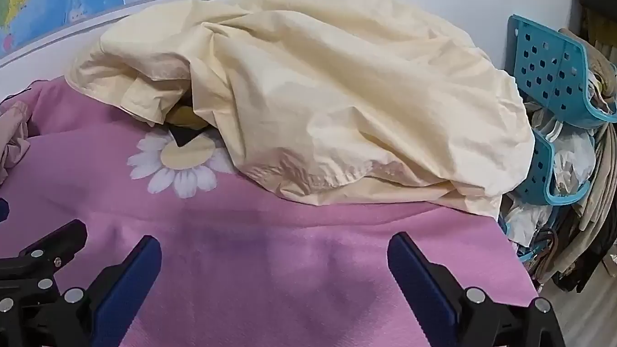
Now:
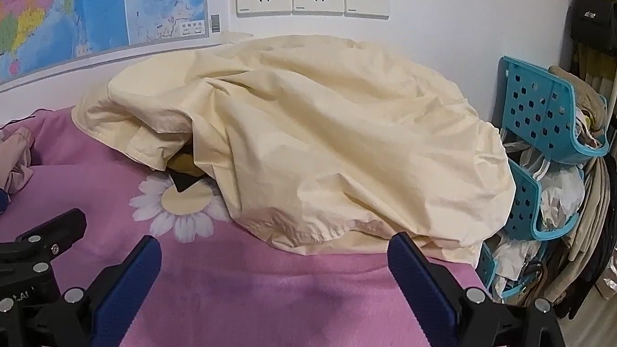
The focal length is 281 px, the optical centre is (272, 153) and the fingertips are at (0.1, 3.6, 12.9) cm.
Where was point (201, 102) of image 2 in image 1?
[199, 46]
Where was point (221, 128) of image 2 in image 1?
[222, 72]
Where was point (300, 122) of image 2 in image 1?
[307, 61]
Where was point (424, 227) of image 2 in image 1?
[448, 169]
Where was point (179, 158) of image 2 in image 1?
[178, 110]
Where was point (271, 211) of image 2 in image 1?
[278, 153]
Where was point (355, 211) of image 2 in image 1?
[373, 150]
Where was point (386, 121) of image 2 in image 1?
[401, 58]
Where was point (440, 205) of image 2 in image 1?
[464, 146]
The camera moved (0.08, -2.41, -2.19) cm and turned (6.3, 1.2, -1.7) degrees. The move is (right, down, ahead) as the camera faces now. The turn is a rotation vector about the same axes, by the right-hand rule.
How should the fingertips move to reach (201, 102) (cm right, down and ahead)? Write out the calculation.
In image 1: (199, 46)
Lens distortion: too large to triangulate
Depth ≈ 27.9 cm
Right of the camera ≈ -7.3 cm
Down from the camera ≈ -5.2 cm
From the fingertips = (right, down, depth) - fingertips = (-7.3, -5.2, 27.9) - (0.1, 3.6, 12.9) = (-7.4, -8.8, 15.0) cm
Between the fingers? no
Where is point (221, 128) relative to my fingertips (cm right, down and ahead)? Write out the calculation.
In image 1: (222, 72)
Lens distortion: too large to triangulate
Depth ≈ 27.8 cm
Right of the camera = (x - centre x) * depth / focal length = (221 - 272) * 27.8 / 281 = -5.0 cm
Down from the camera = (y - centre y) * depth / focal length = (128 - 153) * 27.8 / 281 = -2.5 cm
From the fingertips = (right, down, depth) - fingertips = (-5.0, -2.5, 27.8) - (0.1, 3.6, 12.9) = (-5.1, -6.1, 14.9) cm
Between the fingers? no
